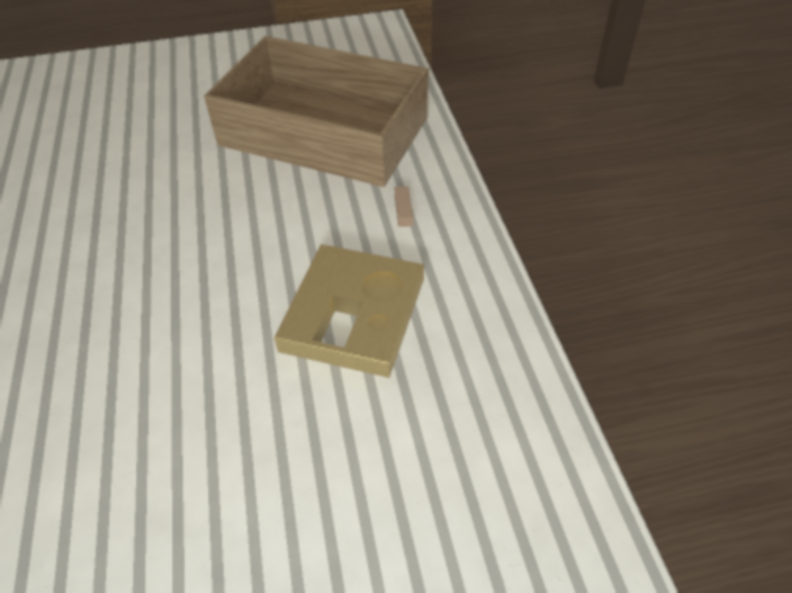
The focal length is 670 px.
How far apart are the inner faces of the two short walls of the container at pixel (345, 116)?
approximately 26.3 cm
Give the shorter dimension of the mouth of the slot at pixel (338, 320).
approximately 3.7 cm
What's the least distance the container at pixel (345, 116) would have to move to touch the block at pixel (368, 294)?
approximately 15.3 cm
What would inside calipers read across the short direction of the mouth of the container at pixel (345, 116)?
approximately 16.6 cm
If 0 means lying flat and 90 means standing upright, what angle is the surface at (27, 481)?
approximately 0°
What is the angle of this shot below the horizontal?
approximately 50°
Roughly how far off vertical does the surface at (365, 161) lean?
approximately 0°
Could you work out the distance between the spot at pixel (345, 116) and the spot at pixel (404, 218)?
approximately 26.0 cm
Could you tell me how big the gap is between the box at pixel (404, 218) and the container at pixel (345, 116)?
approximately 2.3 cm
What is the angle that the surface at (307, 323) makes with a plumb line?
approximately 90°
